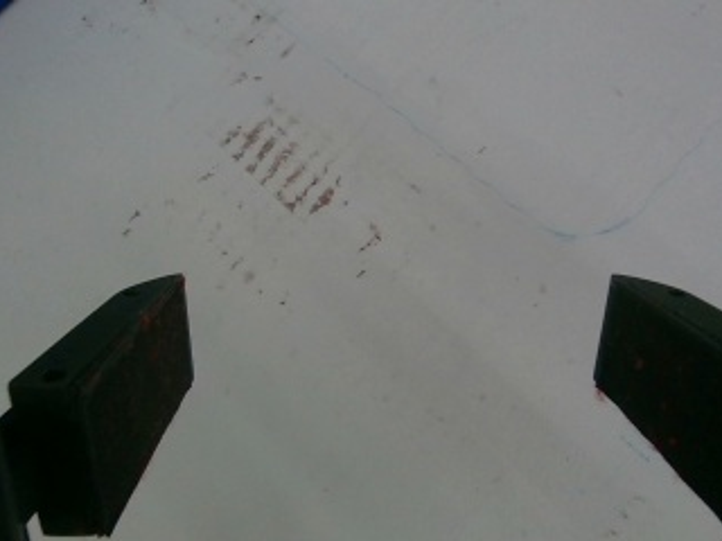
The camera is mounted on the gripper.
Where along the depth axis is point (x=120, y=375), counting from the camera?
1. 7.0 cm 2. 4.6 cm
1. 7.0 cm

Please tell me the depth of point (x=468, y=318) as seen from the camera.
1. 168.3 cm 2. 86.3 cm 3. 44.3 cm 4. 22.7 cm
4. 22.7 cm

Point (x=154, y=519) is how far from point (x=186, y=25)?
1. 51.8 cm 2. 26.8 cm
2. 26.8 cm

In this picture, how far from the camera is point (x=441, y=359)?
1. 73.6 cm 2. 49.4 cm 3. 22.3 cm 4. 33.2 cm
3. 22.3 cm

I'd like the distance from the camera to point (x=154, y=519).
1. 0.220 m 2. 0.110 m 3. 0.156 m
1. 0.220 m

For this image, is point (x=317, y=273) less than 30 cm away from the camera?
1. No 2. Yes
2. Yes

